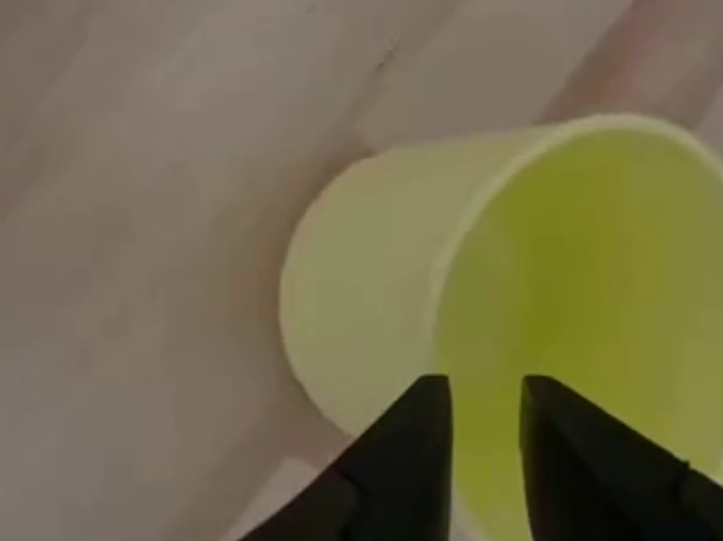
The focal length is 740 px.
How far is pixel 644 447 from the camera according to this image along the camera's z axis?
7.5 cm

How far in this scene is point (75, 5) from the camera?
175 millimetres

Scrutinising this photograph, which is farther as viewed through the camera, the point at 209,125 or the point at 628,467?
the point at 209,125

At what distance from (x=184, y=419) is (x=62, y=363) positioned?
33 millimetres

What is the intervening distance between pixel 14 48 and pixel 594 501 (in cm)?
16.0

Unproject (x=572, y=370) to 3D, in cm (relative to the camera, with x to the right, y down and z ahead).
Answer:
(5.5, 2.6, 18.7)

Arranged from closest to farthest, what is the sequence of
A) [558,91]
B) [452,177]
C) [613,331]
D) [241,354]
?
[452,177]
[613,331]
[241,354]
[558,91]

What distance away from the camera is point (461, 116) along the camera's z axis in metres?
0.217

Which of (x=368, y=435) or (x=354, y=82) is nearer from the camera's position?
(x=368, y=435)

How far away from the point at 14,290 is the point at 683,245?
0.501 feet

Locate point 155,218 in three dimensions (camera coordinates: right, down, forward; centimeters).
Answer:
(-5.1, -1.3, 18.7)

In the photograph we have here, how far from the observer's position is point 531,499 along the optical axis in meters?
0.091

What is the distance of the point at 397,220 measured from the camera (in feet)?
0.494

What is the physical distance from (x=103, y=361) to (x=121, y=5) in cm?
8.5

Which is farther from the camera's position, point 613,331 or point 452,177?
point 613,331

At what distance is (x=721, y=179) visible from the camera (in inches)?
5.53

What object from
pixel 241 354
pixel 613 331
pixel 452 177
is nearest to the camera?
pixel 452 177

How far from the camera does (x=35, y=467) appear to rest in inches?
7.19

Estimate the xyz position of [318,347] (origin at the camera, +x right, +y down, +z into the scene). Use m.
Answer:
(-0.010, 0.019, 0.181)

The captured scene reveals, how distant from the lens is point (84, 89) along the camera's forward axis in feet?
0.583

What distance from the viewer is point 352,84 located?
0.203 meters

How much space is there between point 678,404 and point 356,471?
0.367 ft

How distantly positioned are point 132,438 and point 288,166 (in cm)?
8.1
